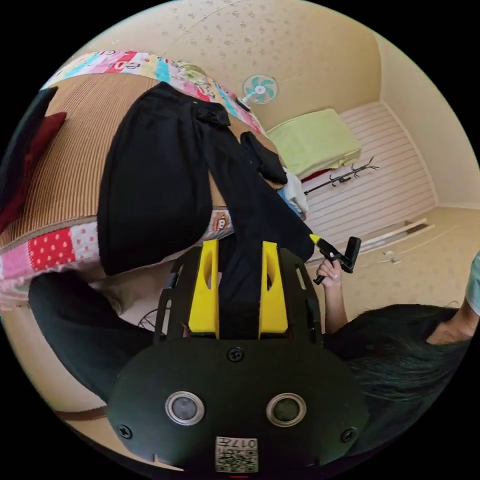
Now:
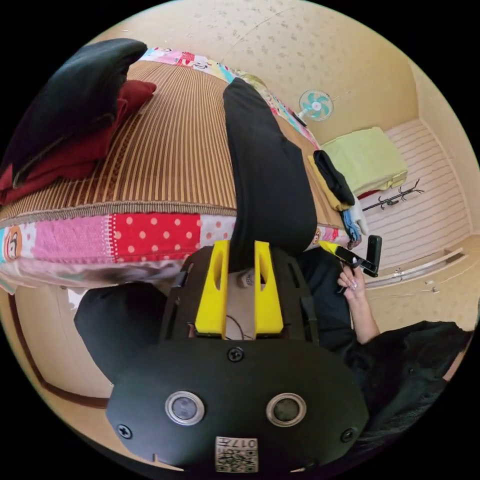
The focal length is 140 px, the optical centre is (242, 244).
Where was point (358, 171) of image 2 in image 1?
[308, 152]
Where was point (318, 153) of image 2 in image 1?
[245, 135]
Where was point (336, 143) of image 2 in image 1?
[285, 126]
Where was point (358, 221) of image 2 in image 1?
[293, 199]
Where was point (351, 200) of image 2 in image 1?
[283, 178]
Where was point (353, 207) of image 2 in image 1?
[287, 185]
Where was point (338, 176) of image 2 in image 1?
[263, 157]
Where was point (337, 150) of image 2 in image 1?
[285, 133]
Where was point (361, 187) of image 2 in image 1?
[310, 167]
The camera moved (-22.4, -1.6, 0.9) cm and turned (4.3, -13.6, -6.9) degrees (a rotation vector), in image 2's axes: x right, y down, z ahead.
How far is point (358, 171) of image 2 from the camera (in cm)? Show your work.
Same point in image 1: (308, 152)
Lens distortion: too large to triangulate
Estimated depth ≈ 155.6 cm
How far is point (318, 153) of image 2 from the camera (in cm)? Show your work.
Same point in image 1: (245, 135)
Lens distortion: too large to triangulate
Estimated depth ≈ 70.5 cm
